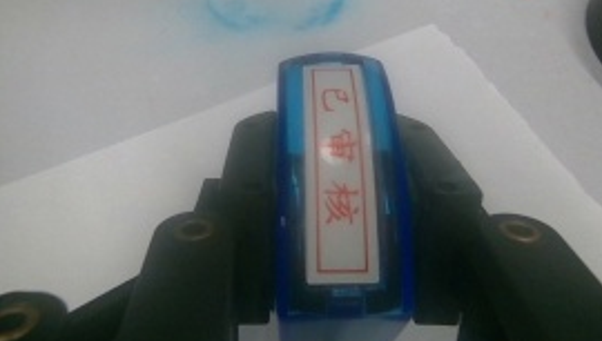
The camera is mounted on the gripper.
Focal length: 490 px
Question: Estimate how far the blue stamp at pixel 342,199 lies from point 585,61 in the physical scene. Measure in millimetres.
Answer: Looks like 111 millimetres.

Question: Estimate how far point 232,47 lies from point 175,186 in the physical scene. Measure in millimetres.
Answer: Looks like 50 millimetres.

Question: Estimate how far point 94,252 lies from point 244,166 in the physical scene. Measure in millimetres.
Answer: Looks like 59 millimetres.

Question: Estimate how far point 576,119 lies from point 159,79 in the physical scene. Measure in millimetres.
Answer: Looks like 124 millimetres.

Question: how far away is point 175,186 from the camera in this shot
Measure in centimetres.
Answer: Roughly 13.0 centimetres from the viewpoint.

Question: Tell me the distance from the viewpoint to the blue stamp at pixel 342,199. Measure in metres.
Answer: About 0.086 metres from the camera.

